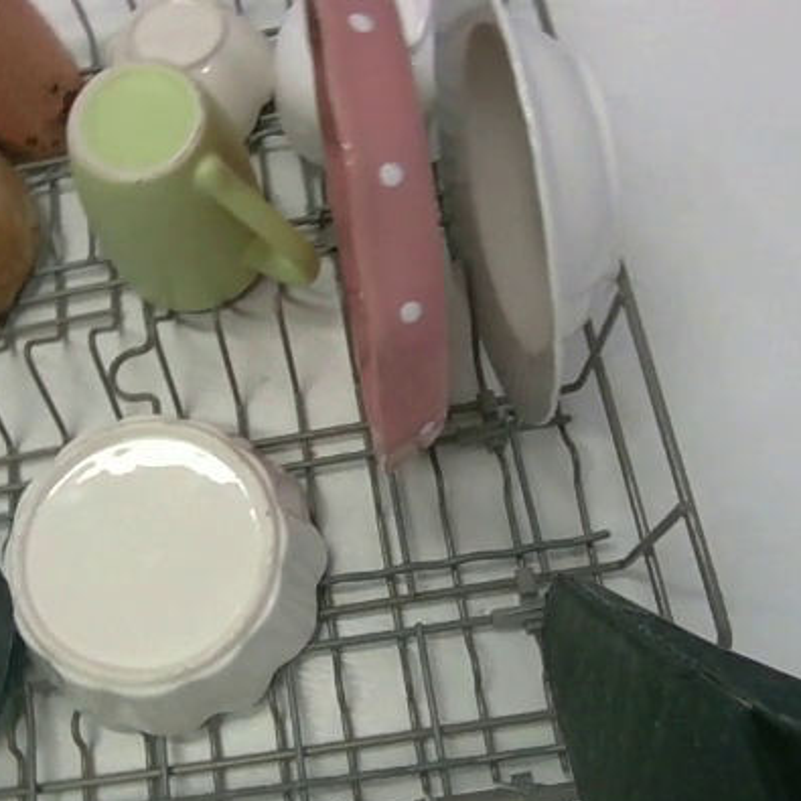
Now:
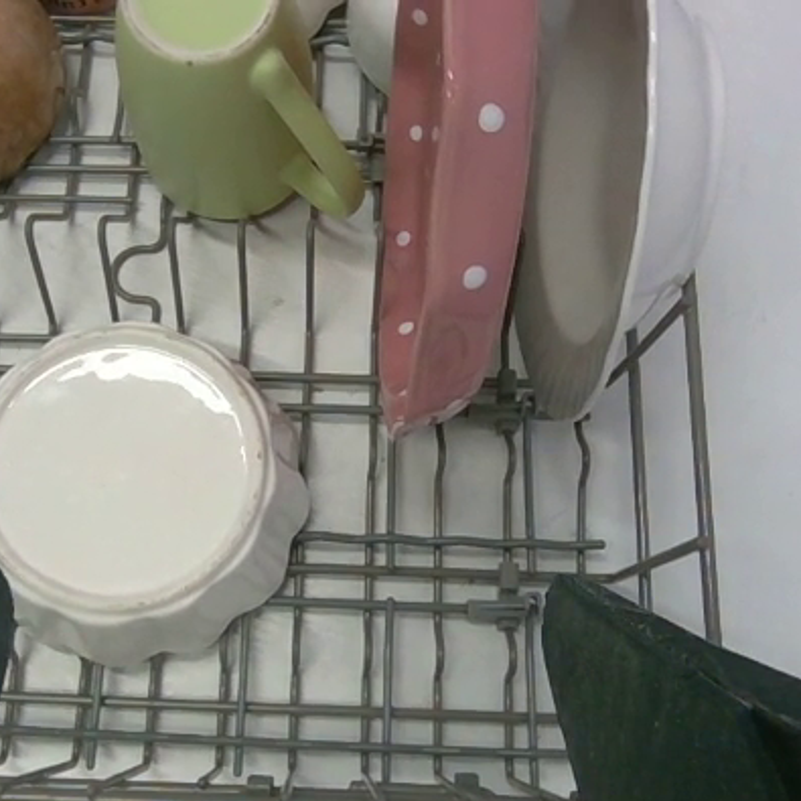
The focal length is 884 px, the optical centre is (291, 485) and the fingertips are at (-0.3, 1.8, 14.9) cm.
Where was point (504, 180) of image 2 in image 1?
[417, 224]
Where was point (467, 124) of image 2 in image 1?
[371, 184]
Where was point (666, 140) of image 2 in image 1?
[556, 155]
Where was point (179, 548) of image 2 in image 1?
[211, 612]
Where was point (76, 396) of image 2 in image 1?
[94, 493]
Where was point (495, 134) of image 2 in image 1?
[398, 187]
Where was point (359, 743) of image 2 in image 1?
[416, 764]
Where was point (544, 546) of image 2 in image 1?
[553, 546]
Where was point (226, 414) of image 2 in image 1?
[231, 483]
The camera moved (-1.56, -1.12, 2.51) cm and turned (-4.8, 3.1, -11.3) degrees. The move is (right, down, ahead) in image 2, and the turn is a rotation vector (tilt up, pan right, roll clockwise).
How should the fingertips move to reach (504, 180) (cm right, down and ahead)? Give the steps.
Match in image 1: (417, 224)
Lens distortion: small
Without the rotation = (417, 224) rotated by (4.8, -3.1, 11.3) degrees = (428, 170)
Disparity in x = 428 - 504 = -76 px
Pixels from centre = 428 - 291 = 137 px
Depth = (focal length · move right - pixels from centre · move ahead) / disparity = (884 · (-1.56) - 137 · 2.51) / (-76) = (-1379.04 - 343.87) / (-76) = -1722.91 / (-76) = 22.7 cm
Right of the camera = (x - centre x) · depth / focal length = (504 - 291) · 22.7 / 884 = 5.5 cm
Down from the camera = (y - centre y) · depth / focal length = (180 - 485) · 22.7 / 884 = -7.8 cm
From the fingertips = (right, down, depth) - fingertips = (5.5, -7.8, 22.7) - (-0.3, 1.8, 14.9) = (5.8, -9.6, 7.8) cm
Is that point where the fingertips would close? no
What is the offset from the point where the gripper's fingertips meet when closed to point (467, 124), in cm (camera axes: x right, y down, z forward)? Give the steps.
Match in image 1: (371, 184)
Lens distortion: small
Without the rotation = (371, 184) rotated by (4.8, -3.1, 11.3) degrees = (391, 119)
Disparity in x = 391 - 467 = -76 px
Pixels from centre = 391 - 291 = 100 px
Depth = (focal length · move right - pixels from centre · move ahead) / disparity = (884 · (-1.56) - 100 · 2.51) / (-76) = (-1379.04 - 251) / (-76) = -1630.04 / (-76) = 21.4 cm
Right of the camera = (x - centre x) · depth / focal length = (467 - 291) · 21.4 / 884 = 4.3 cm
Down from the camera = (y - centre y) · depth / focal length = (124 - 485) · 21.4 / 884 = -8.7 cm
From the fingertips = (right, down, depth) - fingertips = (4.3, -8.7, 21.4) - (-0.3, 1.8, 14.9) = (4.6, -10.5, 6.5) cm
Is that point where the fingertips would close? no
